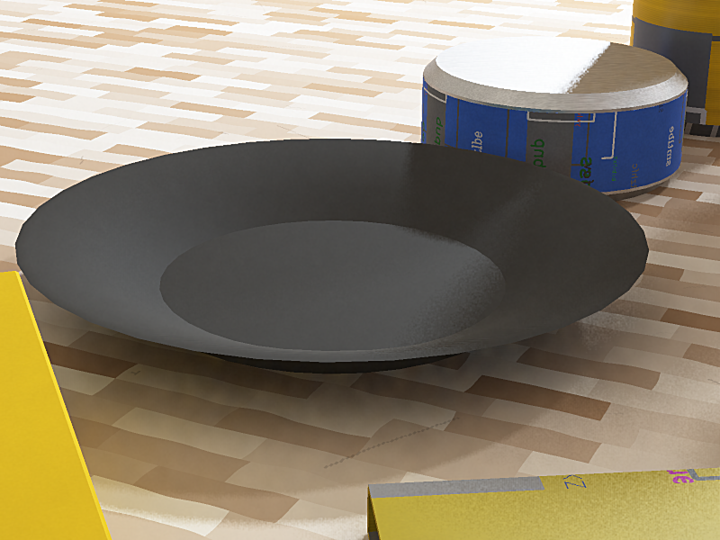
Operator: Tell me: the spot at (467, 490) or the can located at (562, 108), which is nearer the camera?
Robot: spot at (467, 490)
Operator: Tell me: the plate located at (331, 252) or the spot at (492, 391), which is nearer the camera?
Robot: spot at (492, 391)
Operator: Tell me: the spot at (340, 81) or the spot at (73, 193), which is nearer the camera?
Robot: spot at (73, 193)
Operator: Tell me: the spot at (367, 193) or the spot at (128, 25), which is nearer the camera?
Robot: spot at (367, 193)
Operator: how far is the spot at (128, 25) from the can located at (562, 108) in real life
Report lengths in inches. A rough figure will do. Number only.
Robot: 12
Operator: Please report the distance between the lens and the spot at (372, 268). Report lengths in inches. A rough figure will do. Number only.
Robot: 15
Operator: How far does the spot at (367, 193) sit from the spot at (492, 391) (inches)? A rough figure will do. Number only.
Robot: 4
